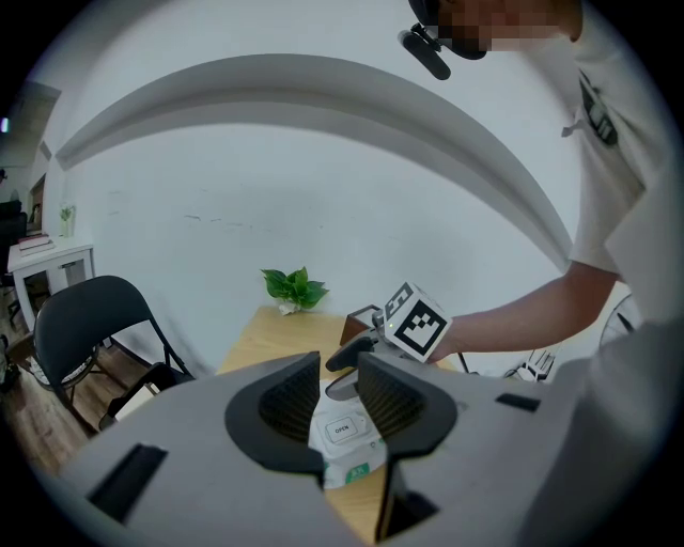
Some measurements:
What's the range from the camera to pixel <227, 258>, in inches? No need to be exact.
20 in
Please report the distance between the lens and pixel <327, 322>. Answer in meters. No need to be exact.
0.53 m
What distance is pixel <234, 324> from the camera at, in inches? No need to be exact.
22 in
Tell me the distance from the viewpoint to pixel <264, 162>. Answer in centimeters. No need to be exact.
43 cm
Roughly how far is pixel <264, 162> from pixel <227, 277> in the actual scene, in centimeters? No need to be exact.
41 cm
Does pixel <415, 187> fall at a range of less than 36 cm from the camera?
No
